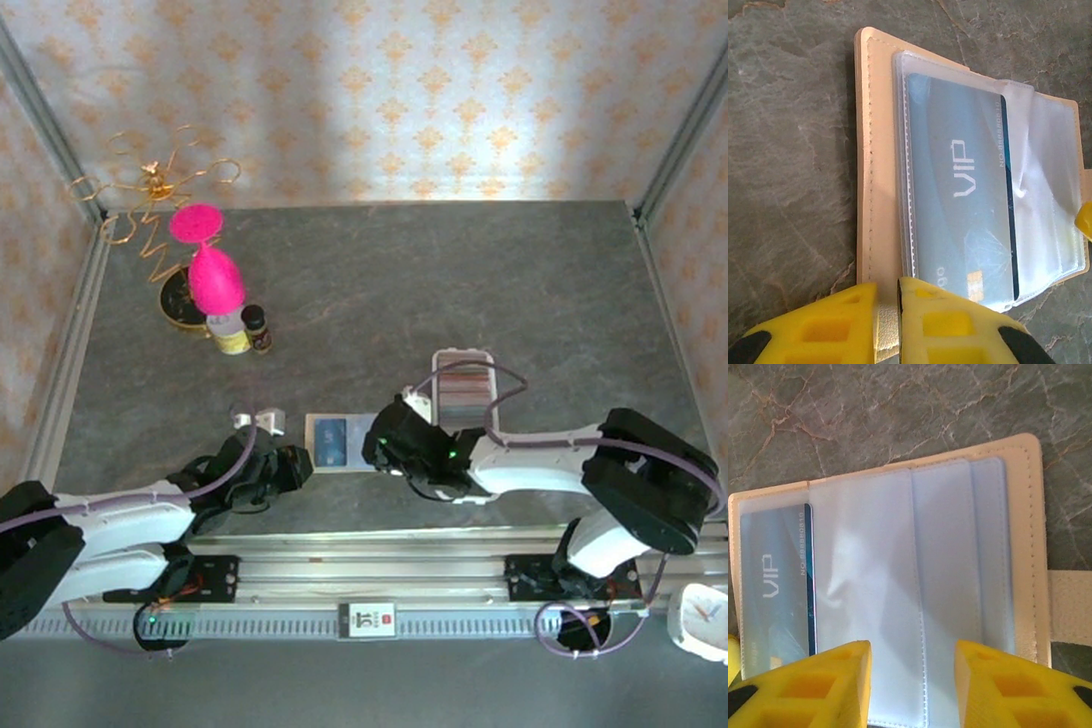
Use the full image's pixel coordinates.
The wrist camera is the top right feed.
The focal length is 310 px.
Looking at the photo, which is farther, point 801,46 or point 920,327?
point 801,46

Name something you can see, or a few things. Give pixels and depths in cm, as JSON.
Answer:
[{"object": "tan leather-like folding card holder", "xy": [870, 150], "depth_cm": 9.2}, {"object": "grey stone-patterned counter", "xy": [738, 167], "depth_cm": 7.4}, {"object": "blue VIP credit card", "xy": [958, 190], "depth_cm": 11.1}]

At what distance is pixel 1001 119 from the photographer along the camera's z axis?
13.1 centimetres

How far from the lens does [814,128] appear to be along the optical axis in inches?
3.49

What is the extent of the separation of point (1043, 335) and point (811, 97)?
16.1cm

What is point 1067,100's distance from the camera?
19.2 cm

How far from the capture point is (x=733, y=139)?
0.07 m

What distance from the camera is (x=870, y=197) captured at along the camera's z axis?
9.2 cm

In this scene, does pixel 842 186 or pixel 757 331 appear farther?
pixel 842 186

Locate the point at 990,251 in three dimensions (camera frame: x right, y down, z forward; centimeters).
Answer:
(3.1, 2.7, 11.9)

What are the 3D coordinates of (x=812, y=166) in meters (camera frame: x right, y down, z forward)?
(-0.029, -0.005, 0.087)

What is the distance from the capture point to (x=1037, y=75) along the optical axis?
0.600 feet

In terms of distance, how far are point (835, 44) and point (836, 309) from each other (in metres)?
0.08

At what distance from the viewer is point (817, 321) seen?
0.07 metres

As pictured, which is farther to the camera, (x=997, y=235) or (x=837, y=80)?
(x=997, y=235)

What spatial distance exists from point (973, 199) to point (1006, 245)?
0.088 feet

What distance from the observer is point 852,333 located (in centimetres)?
6.2
